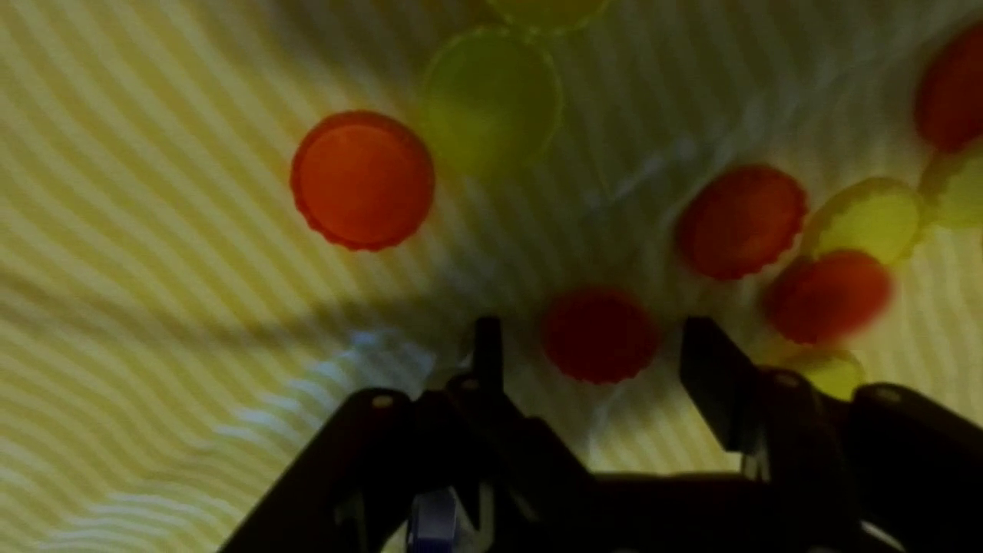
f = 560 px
What sign is the yellow disc at pixel column 868, row 221's horizontal offset from centre if leftward counts as positive, positive or negative?
negative
If the red disc at pixel column 599, row 327 and the yellow disc at pixel column 868, row 221 were both pushed leftward across the camera's view, which of the red disc at pixel column 599, row 327 or the yellow disc at pixel column 868, row 221 would be in the lead?
the red disc
